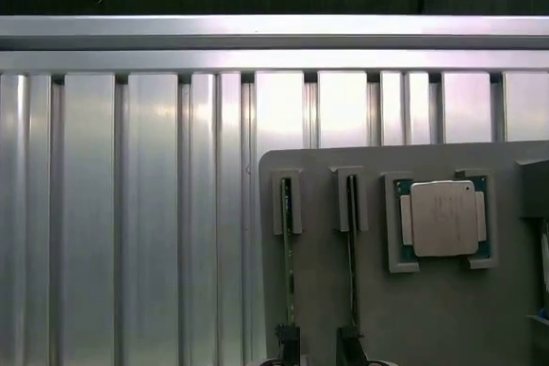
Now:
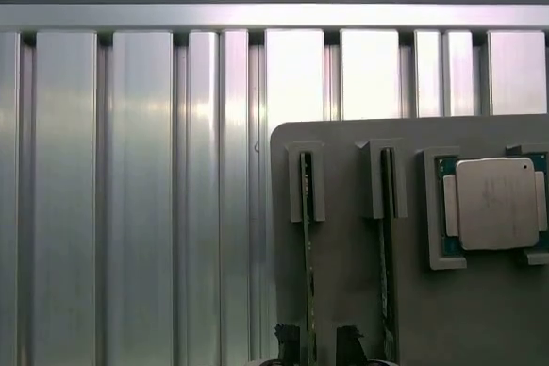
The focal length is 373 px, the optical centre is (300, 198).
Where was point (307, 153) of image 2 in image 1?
[287, 179]
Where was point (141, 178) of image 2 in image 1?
[151, 195]
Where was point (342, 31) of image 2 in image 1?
[320, 73]
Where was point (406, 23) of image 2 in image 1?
[372, 65]
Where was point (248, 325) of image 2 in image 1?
[240, 318]
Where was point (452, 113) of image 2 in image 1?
[412, 139]
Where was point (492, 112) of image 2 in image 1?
[445, 139]
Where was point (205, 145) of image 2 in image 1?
[204, 167]
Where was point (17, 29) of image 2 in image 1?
[49, 72]
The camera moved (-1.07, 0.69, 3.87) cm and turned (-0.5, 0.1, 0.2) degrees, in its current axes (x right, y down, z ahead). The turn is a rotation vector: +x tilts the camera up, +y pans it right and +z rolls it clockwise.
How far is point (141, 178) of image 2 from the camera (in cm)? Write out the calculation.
In image 1: (151, 195)
Lens distortion: small
Without the rotation = (151, 195) rotated by (0.5, -0.1, -0.2) degrees = (150, 192)
Disparity in y = 192 - 178 = 14 px
Pixels from centre = 192 - 198 = -6 px
Depth = (focal length · move down - pixels from centre · move ahead) / disparity = (373 · 0.69 - (-6) · 3.87) / 14 = (257.37 - (-23.22)) / 14 = 280.59 / 14 = 20.0 cm
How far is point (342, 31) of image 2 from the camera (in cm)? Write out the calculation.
In image 1: (320, 73)
Lens distortion: small
Without the rotation = (320, 73) rotated by (0.5, -0.1, -0.2) degrees = (319, 69)
Disparity in y = 69 - 31 = 38 px
Pixels from centre = 69 - 198 = -129 px
Depth = (focal length · move down - pixels from centre · move ahead) / disparity = (373 · 0.69 - (-129) · 3.87) / 38 = (257.37 - (-499.23)) / 38 = 756.6 / 38 = 19.9 cm
